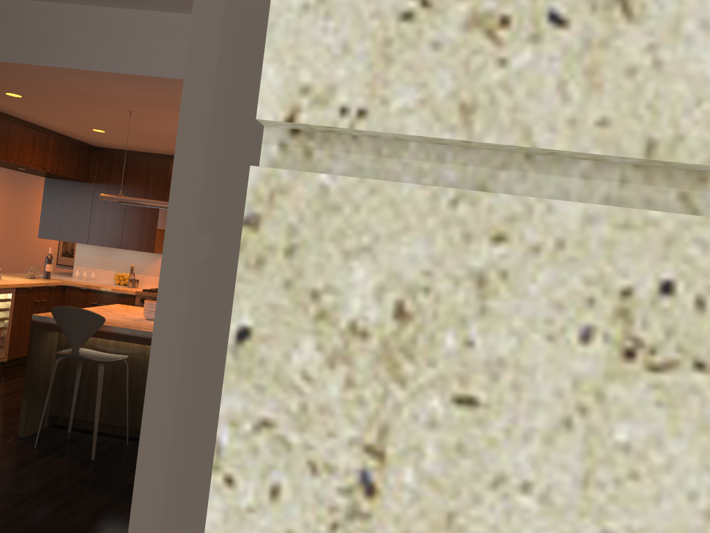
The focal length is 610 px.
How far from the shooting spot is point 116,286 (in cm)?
743

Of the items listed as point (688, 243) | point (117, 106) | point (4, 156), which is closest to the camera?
point (688, 243)

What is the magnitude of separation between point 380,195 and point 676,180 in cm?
12

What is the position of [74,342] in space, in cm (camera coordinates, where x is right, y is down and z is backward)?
(-196, 53, -429)

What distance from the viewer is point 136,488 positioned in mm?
337

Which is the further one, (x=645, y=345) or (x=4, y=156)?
(x=4, y=156)

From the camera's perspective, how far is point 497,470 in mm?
239

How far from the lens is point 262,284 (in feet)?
0.82

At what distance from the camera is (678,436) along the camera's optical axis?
0.23 m

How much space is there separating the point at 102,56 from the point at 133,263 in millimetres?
4367

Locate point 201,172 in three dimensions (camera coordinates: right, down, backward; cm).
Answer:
(-8, -5, -33)

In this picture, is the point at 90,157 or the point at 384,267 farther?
the point at 90,157

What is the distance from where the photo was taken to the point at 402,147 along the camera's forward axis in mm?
256

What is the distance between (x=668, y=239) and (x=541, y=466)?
10 centimetres

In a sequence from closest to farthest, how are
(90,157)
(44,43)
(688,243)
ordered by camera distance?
(688,243), (44,43), (90,157)

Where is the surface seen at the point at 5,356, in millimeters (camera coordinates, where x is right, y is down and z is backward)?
(-3641, 937, -6413)

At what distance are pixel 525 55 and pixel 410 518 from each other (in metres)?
0.19

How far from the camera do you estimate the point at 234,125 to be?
331 mm

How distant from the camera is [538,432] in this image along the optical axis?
9.4 inches

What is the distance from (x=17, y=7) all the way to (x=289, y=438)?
15.1ft

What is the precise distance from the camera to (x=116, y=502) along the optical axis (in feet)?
12.0

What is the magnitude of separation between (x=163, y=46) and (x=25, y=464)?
2.86m

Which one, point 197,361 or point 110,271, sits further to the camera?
point 110,271
